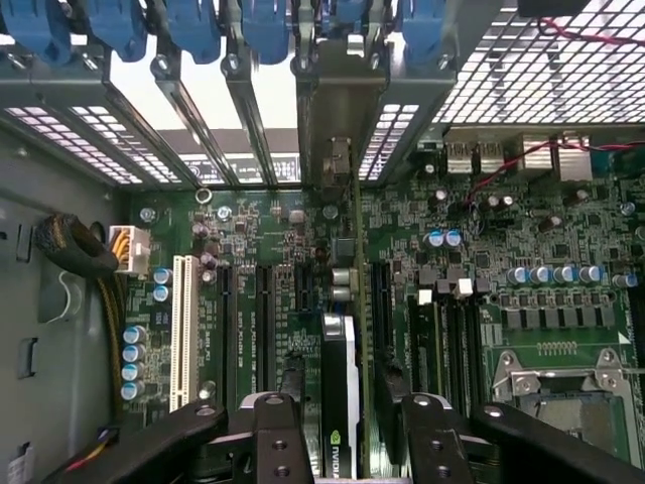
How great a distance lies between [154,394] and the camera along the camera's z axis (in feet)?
0.662

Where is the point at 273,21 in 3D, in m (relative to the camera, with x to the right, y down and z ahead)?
(-0.012, -0.059, 0.103)

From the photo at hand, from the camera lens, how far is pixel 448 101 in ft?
0.554

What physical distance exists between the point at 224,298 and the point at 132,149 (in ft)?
0.281

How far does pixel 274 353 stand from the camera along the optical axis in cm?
20.7

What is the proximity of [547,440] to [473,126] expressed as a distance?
149 millimetres

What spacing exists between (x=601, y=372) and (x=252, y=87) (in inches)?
8.80

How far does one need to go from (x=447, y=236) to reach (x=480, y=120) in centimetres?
6.0

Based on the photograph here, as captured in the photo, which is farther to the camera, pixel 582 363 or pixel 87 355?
pixel 582 363

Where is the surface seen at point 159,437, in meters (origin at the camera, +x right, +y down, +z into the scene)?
(-0.035, 0.041, 0.085)

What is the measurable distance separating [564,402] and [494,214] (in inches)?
4.18

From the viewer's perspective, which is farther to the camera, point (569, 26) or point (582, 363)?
point (582, 363)

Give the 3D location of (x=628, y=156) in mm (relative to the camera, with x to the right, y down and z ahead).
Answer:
(172, -51, 220)

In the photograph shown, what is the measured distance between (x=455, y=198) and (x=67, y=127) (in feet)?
0.609

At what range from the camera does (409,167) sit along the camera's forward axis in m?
0.216

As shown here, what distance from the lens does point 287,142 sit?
162 millimetres

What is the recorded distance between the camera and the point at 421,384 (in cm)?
20.6

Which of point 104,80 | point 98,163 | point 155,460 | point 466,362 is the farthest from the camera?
point 466,362

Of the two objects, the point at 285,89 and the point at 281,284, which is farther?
the point at 281,284

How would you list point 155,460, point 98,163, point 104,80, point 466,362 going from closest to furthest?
point 155,460 → point 104,80 → point 98,163 → point 466,362

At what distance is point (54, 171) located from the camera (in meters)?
0.165

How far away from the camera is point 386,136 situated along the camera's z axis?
6.09 inches

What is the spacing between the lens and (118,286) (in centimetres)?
20.0
